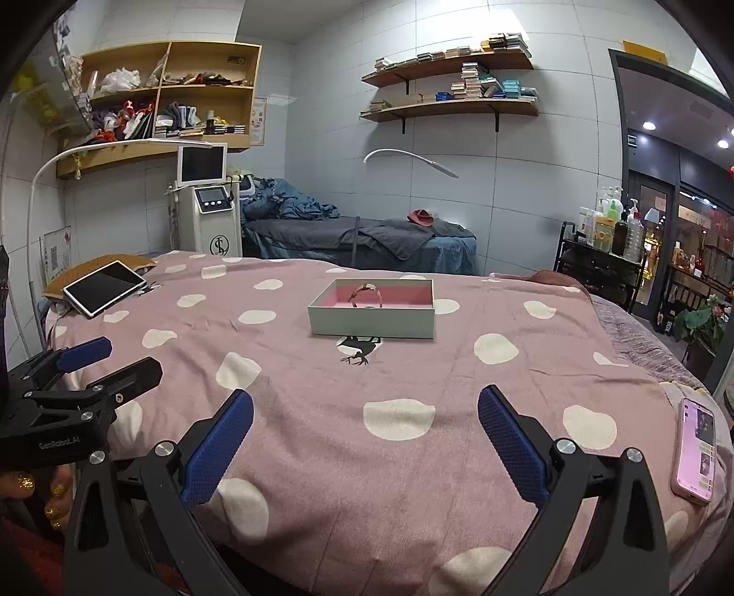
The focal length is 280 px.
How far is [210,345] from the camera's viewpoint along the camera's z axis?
37.0 cm

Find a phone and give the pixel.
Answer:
[696, 450]

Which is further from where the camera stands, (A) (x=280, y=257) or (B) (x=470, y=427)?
(A) (x=280, y=257)

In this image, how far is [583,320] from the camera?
1.372ft

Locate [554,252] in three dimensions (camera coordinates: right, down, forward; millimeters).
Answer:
(977, -293, 1208)

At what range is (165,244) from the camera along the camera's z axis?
1.617 metres

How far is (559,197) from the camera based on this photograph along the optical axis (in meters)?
1.101

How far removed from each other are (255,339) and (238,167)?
2.754 m

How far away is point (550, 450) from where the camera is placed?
6.4 cm

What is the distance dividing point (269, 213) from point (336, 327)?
186.8 cm

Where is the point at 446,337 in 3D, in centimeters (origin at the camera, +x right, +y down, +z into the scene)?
(12.1, 4.2, 41.3)

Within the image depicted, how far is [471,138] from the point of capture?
1342 millimetres

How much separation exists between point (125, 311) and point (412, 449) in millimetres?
630

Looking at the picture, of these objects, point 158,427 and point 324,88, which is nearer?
point 158,427

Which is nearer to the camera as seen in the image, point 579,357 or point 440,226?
point 579,357

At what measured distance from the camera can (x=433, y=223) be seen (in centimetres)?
121.1

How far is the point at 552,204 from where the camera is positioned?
3.748 ft

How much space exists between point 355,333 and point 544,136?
146.1 centimetres
